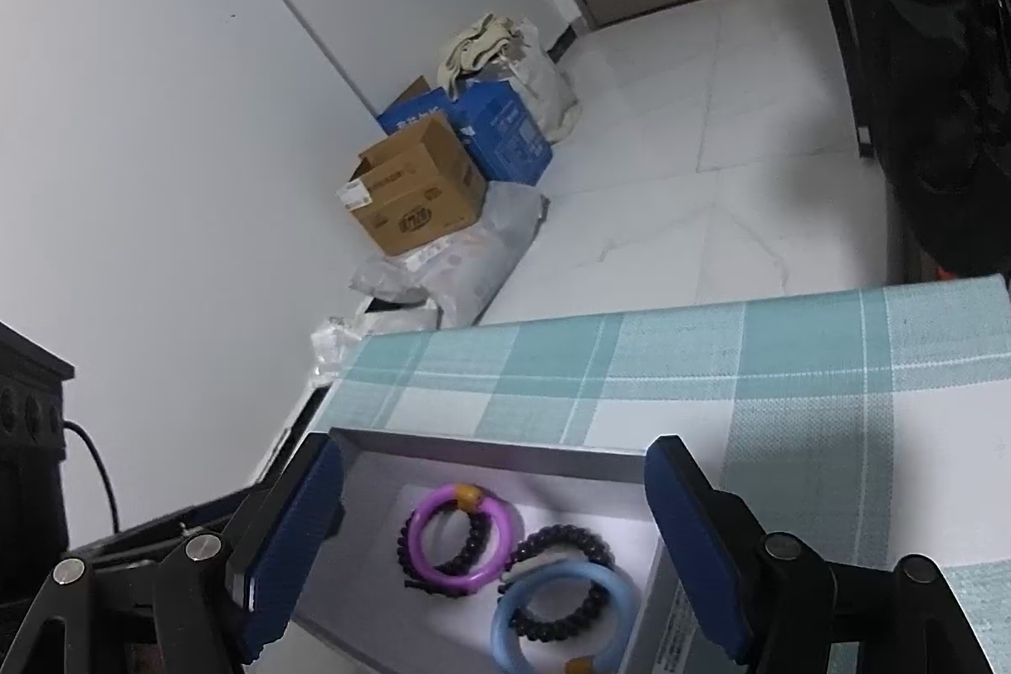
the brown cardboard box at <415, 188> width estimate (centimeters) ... 29.1
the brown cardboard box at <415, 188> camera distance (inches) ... 42.2
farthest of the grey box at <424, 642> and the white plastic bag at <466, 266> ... white plastic bag
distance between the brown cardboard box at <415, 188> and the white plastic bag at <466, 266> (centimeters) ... 20.5
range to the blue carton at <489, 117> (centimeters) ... 122.6
